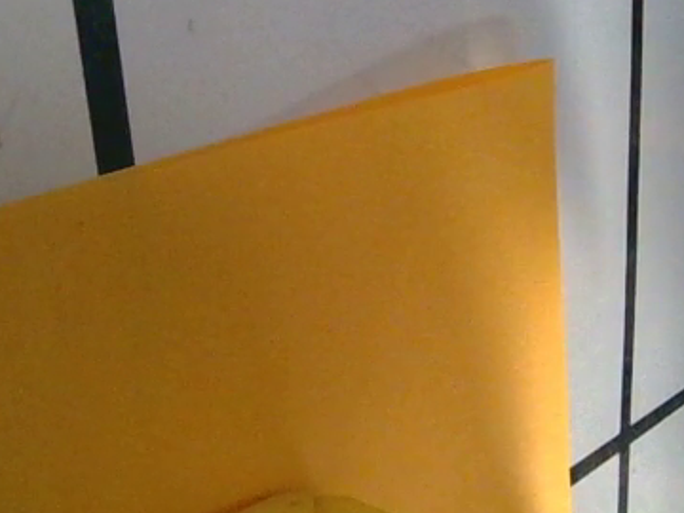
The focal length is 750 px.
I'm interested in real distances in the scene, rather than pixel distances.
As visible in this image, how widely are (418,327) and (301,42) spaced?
39 millimetres

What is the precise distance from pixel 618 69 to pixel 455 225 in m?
0.05

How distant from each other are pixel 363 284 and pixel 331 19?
0.102ft

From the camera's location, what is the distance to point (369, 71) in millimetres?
91

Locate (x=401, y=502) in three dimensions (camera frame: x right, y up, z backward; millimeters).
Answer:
(8, -33, -101)

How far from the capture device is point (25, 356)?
6.5 centimetres

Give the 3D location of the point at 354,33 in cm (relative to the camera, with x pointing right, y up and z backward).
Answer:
(0.1, 2.6, -8.9)

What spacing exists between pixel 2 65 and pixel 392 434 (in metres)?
0.06

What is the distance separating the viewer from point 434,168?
0.316 ft

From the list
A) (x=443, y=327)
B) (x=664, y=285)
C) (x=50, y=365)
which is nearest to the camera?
(x=50, y=365)

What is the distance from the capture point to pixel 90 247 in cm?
6.8

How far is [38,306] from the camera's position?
6.5 cm

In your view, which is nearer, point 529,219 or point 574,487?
point 529,219

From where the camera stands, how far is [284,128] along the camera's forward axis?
0.272ft

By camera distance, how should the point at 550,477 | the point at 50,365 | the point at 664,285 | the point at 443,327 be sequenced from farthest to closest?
the point at 664,285 > the point at 550,477 > the point at 443,327 > the point at 50,365

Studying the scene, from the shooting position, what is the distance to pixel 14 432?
6.5 centimetres

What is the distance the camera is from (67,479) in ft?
0.23

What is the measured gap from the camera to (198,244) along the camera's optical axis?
0.247 ft

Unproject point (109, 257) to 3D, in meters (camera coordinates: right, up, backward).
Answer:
(-0.022, 0.000, -0.069)

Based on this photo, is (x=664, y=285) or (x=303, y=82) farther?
(x=664, y=285)

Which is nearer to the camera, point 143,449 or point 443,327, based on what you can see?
point 143,449

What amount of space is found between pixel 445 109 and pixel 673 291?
85 millimetres
